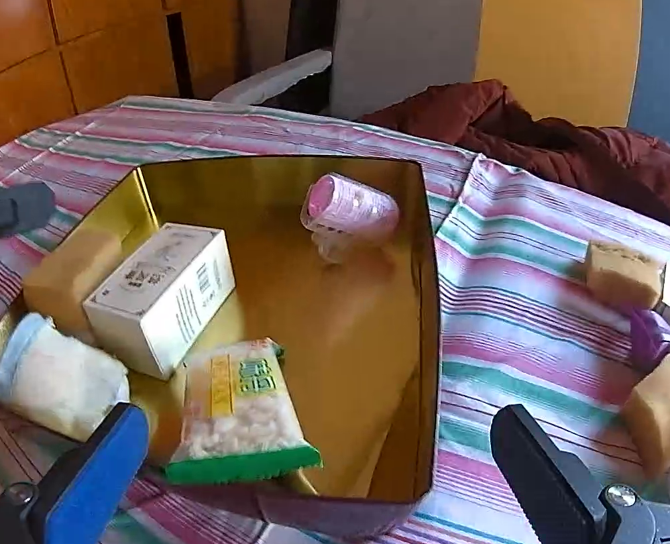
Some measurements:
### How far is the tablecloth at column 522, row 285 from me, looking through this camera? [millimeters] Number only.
297

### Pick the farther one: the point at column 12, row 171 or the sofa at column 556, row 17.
sofa at column 556, row 17

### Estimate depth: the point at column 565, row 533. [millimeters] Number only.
65

